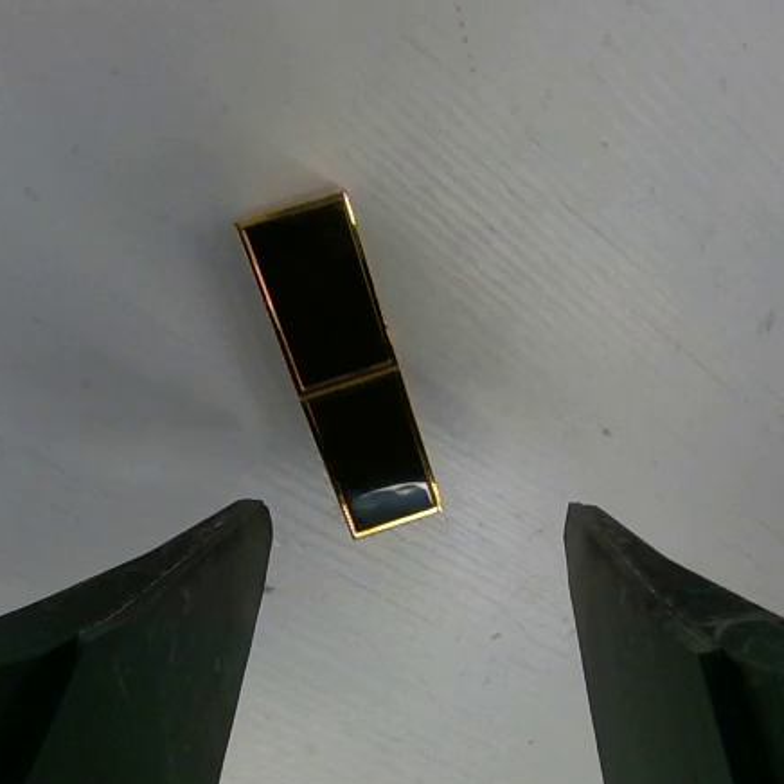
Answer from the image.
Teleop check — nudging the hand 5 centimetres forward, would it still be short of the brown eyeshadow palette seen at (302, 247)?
no
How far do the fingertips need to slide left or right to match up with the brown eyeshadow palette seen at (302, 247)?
2.2 centimetres to the left
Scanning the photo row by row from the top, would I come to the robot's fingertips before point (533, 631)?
yes
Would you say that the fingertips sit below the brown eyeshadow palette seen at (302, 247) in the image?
yes
